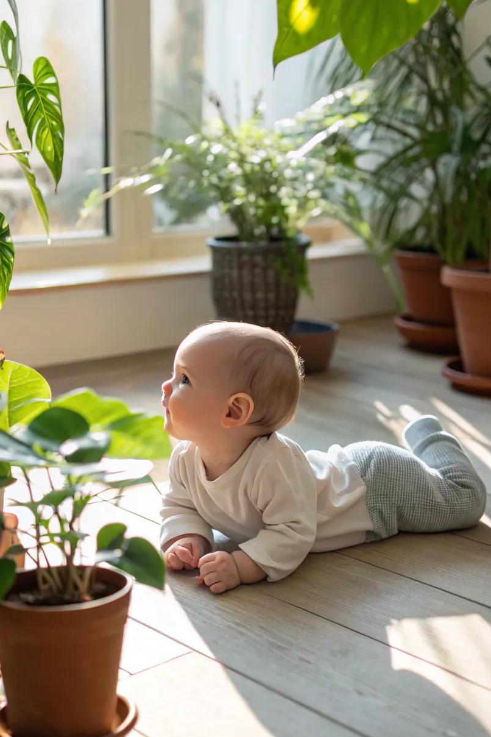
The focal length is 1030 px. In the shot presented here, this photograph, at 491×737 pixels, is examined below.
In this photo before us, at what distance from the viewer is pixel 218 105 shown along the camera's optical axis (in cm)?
296

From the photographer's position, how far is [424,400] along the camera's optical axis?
8.78 feet

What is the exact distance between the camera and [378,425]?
95.8 inches

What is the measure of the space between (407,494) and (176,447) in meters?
0.41

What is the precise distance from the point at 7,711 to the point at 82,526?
2.21 ft

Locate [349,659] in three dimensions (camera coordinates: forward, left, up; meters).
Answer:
(1.33, -0.13, -0.37)

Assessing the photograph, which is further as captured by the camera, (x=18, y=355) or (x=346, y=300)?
(x=346, y=300)

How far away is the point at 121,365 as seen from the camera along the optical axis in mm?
3005

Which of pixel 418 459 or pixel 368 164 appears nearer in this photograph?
pixel 418 459

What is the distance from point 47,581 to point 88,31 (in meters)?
2.45

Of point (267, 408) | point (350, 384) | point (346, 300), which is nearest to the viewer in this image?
point (267, 408)

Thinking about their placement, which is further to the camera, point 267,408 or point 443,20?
point 443,20

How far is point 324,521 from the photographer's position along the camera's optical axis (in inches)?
65.8

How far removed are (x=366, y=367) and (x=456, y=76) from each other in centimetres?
92

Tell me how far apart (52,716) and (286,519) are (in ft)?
1.83

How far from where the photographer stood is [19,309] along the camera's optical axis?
2846 millimetres

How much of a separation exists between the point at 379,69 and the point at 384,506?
2112 mm

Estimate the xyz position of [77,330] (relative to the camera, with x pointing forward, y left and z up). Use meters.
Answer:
(3.02, 0.50, 0.11)

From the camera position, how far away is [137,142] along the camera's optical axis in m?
3.29

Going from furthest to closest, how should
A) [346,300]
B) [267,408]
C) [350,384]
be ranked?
1. [346,300]
2. [350,384]
3. [267,408]

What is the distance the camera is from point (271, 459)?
5.09 ft

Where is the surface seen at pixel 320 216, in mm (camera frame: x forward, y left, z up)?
(3826, -280, 568)

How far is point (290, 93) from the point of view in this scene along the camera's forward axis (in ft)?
12.0
